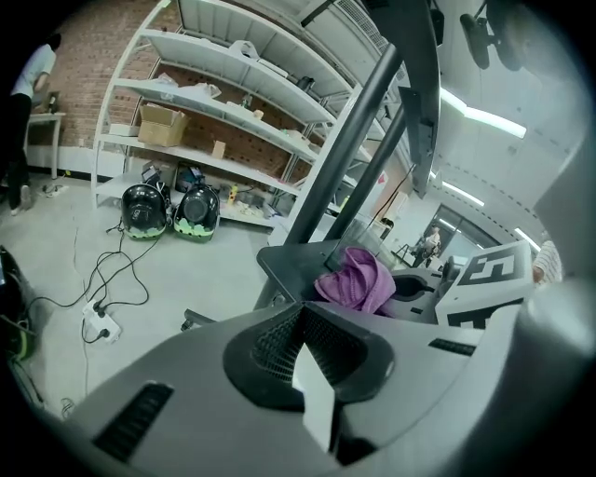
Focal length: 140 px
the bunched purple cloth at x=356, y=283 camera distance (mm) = 151
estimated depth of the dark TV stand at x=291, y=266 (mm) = 203
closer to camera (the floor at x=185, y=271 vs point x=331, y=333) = point x=331, y=333
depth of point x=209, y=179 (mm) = 1467
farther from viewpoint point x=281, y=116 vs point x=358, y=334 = point x=281, y=116
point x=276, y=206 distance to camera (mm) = 2033
